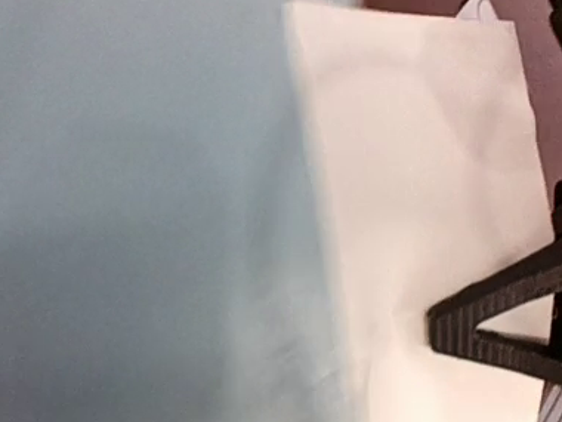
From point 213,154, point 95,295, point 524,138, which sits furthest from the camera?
point 524,138

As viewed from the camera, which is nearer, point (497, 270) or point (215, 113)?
point (215, 113)

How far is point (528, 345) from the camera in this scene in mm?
149

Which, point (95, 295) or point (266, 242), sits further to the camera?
point (266, 242)

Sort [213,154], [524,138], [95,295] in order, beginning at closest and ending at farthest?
[95,295] < [213,154] < [524,138]

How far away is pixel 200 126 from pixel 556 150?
33.7cm

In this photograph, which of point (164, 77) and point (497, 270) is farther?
point (497, 270)

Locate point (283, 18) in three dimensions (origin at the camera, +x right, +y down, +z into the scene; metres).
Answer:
(0.000, -0.055, 0.135)

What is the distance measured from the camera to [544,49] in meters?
0.348

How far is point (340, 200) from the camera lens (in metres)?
0.144

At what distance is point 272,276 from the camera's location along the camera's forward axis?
126mm

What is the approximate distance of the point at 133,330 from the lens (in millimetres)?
97

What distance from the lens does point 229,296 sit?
115mm

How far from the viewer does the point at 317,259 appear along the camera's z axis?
13.8 cm

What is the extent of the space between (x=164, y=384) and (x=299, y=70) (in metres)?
0.090

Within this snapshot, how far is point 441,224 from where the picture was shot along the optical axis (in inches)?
5.92

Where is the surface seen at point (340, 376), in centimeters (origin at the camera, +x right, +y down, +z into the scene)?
(1.8, 4.9, 14.2)

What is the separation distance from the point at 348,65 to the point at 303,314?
75 mm

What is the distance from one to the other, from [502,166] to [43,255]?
0.132 m

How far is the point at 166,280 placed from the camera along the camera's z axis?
104 millimetres

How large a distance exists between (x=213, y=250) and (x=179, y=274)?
0.010 metres

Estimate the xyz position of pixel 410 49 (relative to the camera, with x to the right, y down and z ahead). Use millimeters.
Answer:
(41, -53, 153)

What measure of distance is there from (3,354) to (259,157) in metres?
0.075
